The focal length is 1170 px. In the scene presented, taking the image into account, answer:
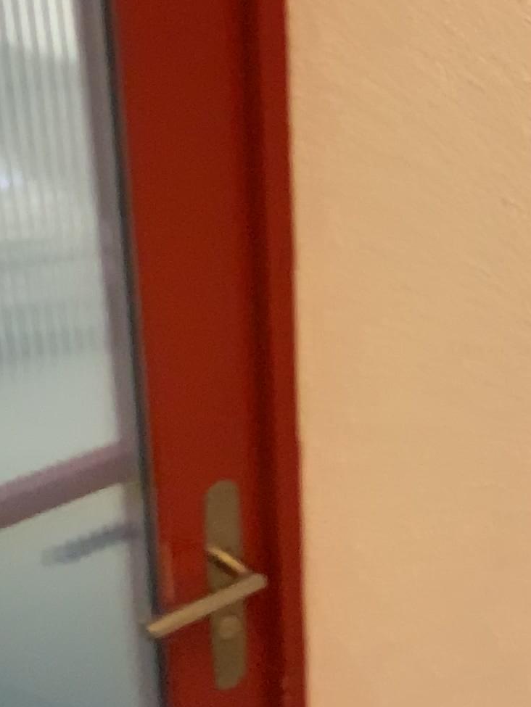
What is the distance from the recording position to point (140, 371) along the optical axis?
1014mm

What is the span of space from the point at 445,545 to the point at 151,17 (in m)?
0.49

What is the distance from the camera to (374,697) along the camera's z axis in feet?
3.70

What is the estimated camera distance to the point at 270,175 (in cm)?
101

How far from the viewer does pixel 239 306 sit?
1.05 metres

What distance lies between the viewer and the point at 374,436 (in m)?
1.01

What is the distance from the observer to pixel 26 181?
2045mm

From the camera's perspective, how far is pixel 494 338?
0.85 m

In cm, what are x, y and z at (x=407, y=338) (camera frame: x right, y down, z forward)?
(11, -1, 94)

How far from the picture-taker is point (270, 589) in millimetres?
1177

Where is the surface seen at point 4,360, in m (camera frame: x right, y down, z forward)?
(-0.49, 0.01, 2.22)

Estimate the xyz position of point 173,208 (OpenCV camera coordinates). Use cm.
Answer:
(-8, -12, 97)

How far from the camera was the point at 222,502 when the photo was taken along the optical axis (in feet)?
3.68
